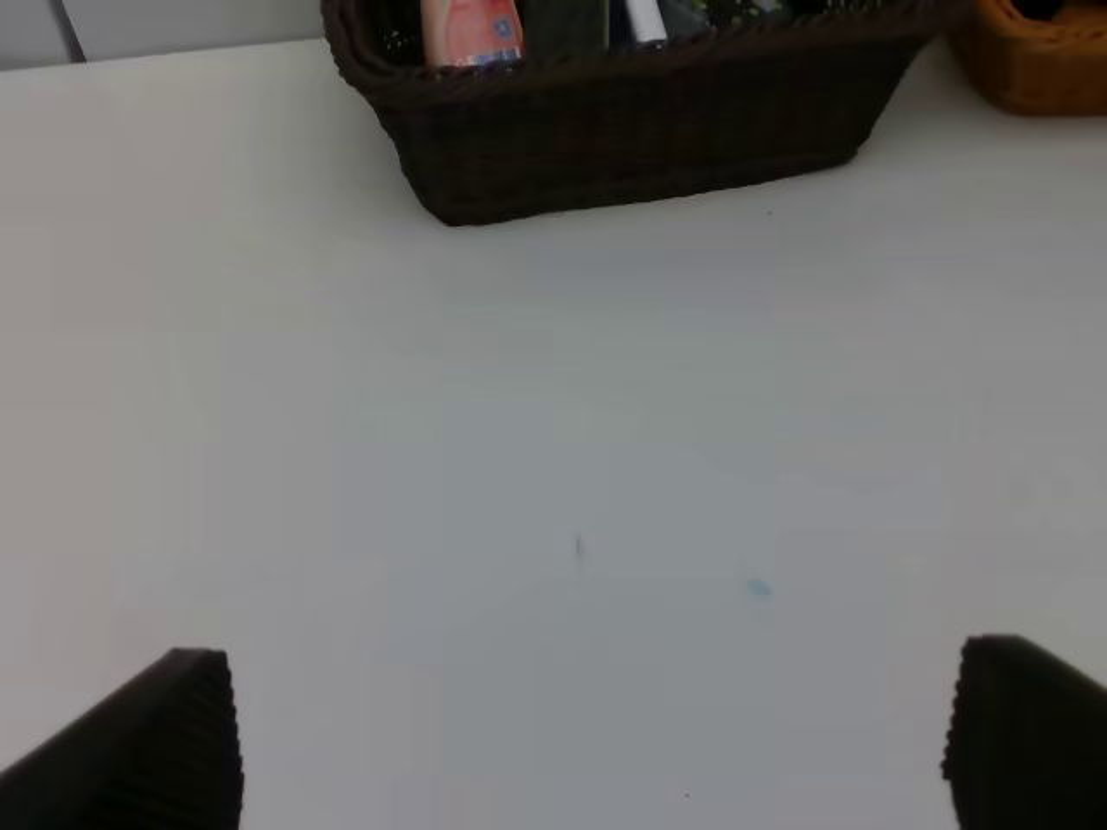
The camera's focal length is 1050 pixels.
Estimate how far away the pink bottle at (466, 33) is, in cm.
48.7
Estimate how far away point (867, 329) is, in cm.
46.0
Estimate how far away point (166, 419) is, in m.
0.433
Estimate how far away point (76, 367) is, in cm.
44.9
